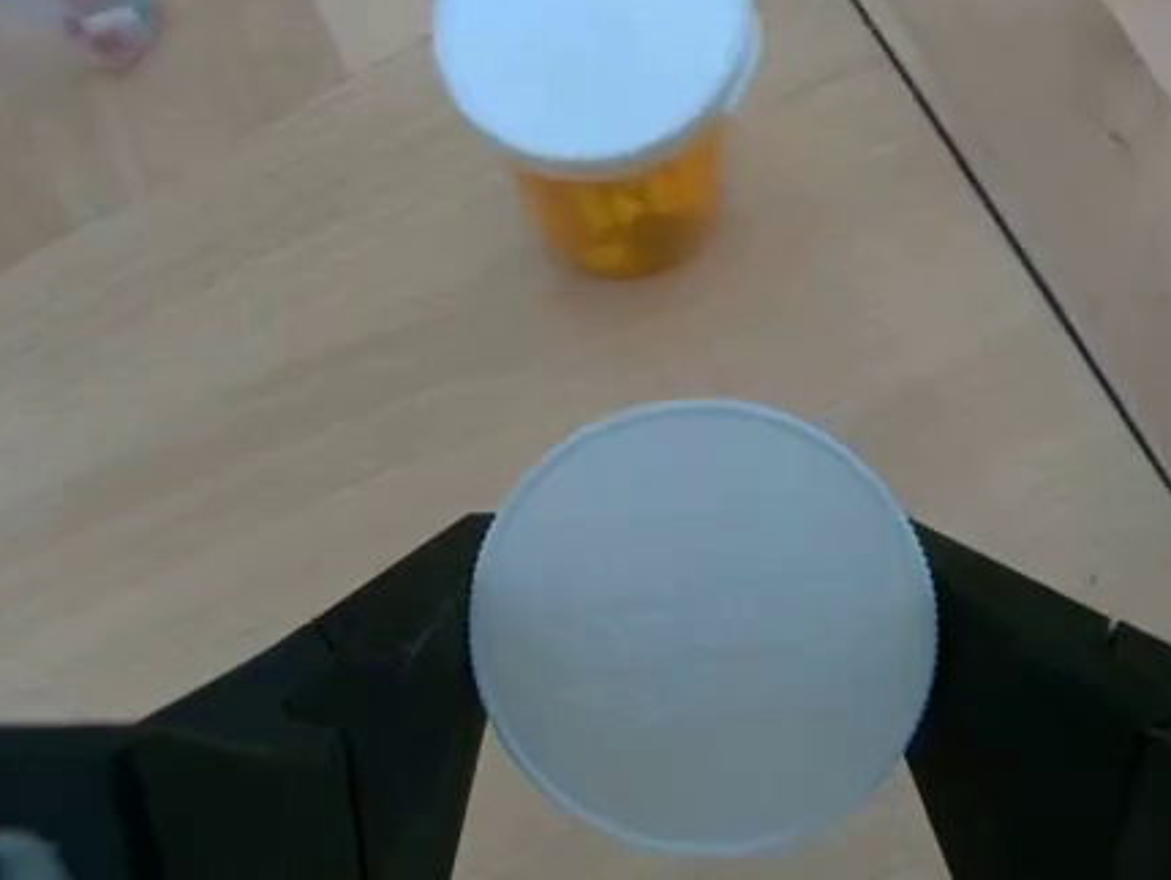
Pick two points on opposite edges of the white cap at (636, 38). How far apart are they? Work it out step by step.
Physical size ≈ 4.6 cm
Edges: (434, 38), (758, 38)
Size in the image = 758 - 434 = 324 px
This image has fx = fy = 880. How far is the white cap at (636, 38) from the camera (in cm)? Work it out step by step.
Distance from the camera = focal length * physical size / size in the image = 880 * 4.6 / 324 = 12.5 cm
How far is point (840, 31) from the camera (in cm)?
18.8
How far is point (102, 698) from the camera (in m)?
0.182
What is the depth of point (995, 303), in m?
0.174
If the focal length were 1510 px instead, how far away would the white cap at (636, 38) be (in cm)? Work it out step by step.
Distance from the camera = focal length * physical size / size in the image = 1510 * 4.6 / 324 = 21.4 cm
